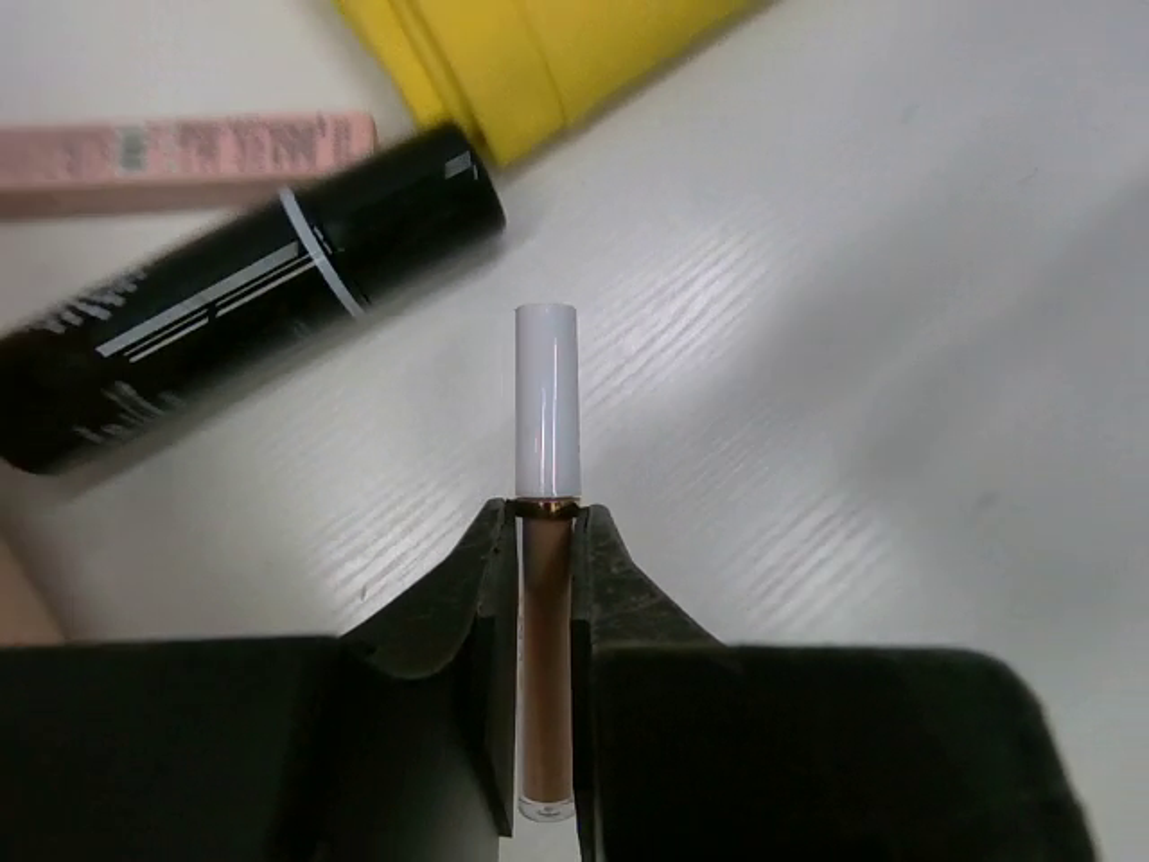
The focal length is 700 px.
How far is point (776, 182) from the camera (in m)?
0.228
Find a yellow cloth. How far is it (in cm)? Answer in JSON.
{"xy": [516, 70], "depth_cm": 19.9}
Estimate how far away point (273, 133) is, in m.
0.203
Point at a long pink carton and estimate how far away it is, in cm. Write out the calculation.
Pixel: (192, 162)
Opposite edges: (185, 118), (190, 206)
Size in pixels = sqrt((190 - 185)^2 + (206 - 118)^2) = 88 px
True size: about 2.5 cm
Distance from the camera = focal length * true size / size in pixels = 700 * 2.5 / 88 = 19.9 cm
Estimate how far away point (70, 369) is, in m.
0.169
